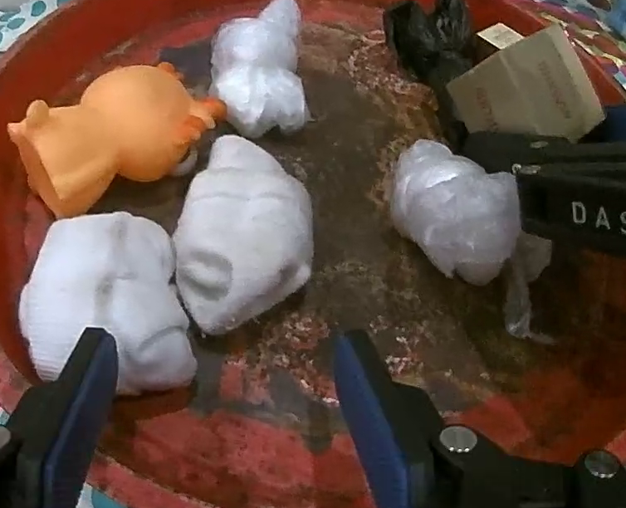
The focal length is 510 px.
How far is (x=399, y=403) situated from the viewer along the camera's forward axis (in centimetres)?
9.4

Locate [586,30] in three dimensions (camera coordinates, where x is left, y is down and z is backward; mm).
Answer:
(-231, -171, -344)

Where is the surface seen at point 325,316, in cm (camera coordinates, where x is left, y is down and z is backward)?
(-0.5, 2.2, -18.1)

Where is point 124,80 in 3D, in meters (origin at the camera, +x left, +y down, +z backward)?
(0.072, -0.067, -0.179)

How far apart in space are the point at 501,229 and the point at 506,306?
4.1 cm

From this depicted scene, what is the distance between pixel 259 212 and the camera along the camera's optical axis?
155mm

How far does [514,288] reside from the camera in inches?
7.57

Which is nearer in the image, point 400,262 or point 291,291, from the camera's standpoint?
point 291,291

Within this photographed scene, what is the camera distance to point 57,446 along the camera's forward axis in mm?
73

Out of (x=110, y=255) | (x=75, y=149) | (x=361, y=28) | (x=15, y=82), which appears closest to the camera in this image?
(x=110, y=255)

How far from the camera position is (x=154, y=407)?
154 millimetres

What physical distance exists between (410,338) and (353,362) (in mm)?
76

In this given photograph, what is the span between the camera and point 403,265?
0.650ft

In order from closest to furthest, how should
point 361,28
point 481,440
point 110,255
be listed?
point 481,440
point 110,255
point 361,28

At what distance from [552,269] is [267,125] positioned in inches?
5.53

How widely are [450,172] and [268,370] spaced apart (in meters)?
0.092

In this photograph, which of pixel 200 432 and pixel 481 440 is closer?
pixel 481 440

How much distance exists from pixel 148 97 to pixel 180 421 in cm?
11.8

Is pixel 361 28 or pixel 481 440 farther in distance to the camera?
pixel 361 28

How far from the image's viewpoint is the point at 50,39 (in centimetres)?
21.5

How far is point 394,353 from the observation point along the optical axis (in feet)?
0.579

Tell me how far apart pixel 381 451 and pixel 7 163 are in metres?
0.193

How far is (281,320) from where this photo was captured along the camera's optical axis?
0.178 m
